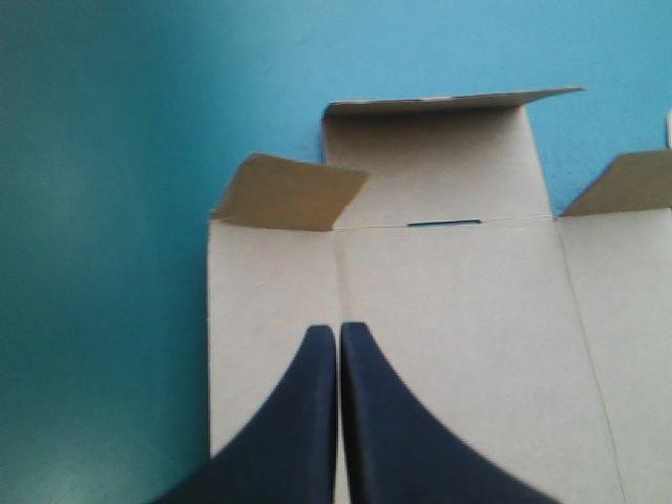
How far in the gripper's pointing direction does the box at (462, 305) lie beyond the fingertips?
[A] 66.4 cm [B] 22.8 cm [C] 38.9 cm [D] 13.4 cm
[B]
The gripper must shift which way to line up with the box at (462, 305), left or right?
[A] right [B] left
[A]
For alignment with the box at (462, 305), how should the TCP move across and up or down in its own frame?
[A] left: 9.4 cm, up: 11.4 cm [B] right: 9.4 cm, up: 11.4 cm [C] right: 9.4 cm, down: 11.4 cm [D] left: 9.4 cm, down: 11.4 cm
[C]
